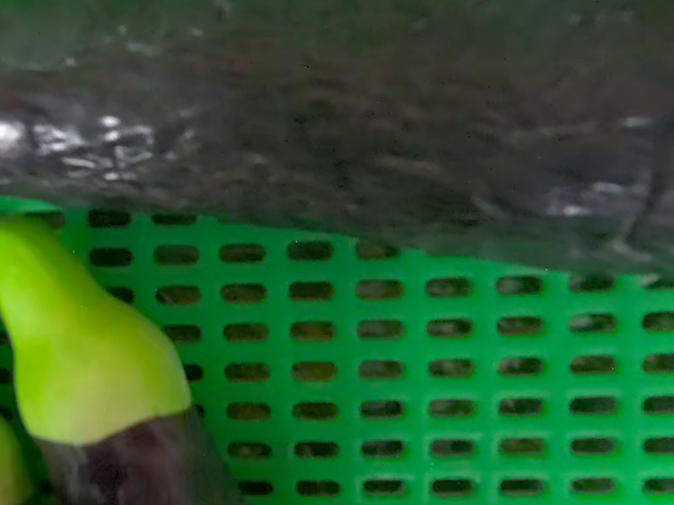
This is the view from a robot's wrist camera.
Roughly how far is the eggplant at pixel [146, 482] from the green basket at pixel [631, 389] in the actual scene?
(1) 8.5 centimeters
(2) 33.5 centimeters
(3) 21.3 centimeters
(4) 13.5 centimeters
(1)
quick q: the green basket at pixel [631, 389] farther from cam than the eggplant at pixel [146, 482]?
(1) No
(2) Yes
(2)
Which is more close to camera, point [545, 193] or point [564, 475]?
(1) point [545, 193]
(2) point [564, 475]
(1)
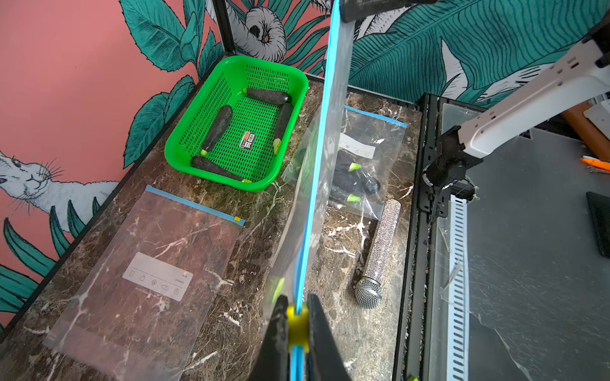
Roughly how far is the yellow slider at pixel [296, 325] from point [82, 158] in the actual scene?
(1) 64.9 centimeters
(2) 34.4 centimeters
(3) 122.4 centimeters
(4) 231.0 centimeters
(1)
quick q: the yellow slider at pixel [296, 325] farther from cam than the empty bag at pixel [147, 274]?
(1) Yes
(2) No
(2)
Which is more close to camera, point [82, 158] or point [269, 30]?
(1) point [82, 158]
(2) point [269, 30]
(1)
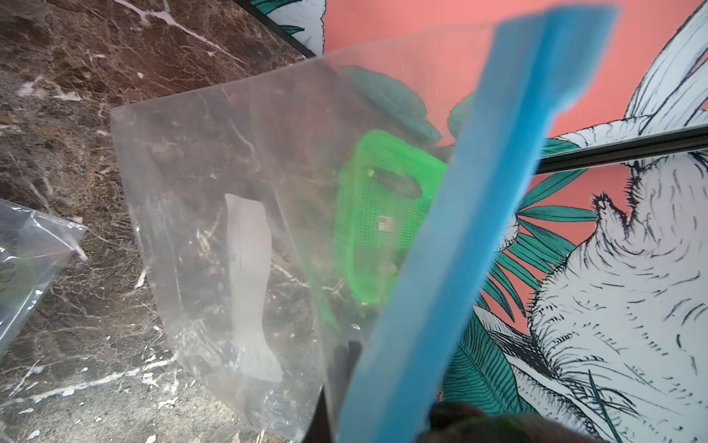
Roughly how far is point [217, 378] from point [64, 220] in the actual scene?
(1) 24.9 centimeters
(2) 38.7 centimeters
(1)
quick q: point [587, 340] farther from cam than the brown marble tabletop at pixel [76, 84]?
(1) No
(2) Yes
(2)
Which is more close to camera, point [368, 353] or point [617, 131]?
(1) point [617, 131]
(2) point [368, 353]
(2)
